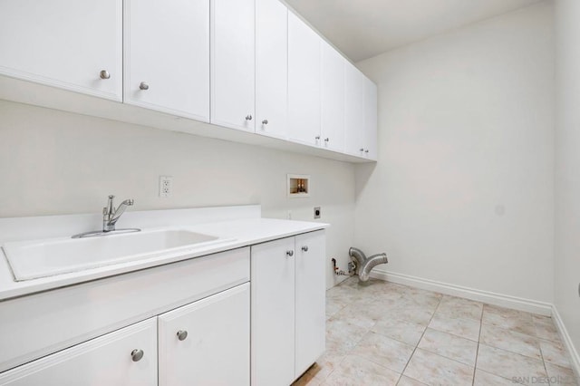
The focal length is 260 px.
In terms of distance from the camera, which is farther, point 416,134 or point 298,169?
point 416,134

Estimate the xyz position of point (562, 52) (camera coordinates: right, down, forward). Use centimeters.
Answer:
(193, -100, 185)

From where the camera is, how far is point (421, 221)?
9.07ft

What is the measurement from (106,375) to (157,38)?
3.76 feet

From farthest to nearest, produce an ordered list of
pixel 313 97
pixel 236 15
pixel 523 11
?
pixel 523 11
pixel 313 97
pixel 236 15

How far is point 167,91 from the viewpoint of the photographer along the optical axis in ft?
3.49

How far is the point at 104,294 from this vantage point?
2.27 ft

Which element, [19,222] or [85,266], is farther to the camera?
[19,222]

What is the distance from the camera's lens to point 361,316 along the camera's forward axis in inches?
84.4

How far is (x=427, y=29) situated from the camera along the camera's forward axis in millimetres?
2539

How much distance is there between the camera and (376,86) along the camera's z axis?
3023mm

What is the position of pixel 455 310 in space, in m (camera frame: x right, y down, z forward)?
(1.44, 1.02, 2.26)

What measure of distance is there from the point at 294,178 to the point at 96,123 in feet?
4.84

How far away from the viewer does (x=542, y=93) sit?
2.16 meters

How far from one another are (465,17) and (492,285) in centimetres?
247

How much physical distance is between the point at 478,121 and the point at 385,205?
46.9 inches

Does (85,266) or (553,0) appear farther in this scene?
(553,0)

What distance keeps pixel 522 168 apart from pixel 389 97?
143 cm

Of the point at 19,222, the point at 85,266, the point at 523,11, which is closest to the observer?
the point at 85,266

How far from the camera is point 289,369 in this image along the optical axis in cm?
129

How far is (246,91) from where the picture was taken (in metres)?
1.38

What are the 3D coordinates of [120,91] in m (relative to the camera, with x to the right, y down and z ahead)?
(-0.61, -0.37, 0.93)

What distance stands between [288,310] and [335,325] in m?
0.92
